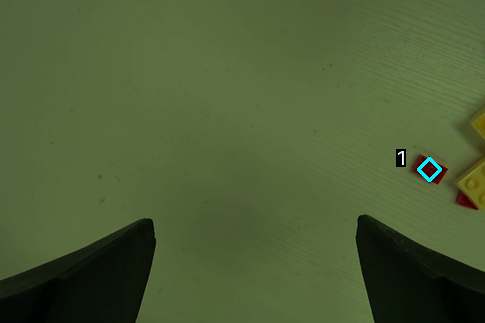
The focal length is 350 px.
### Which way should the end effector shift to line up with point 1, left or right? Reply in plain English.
In this image, point 1 sits on the gripper's right.

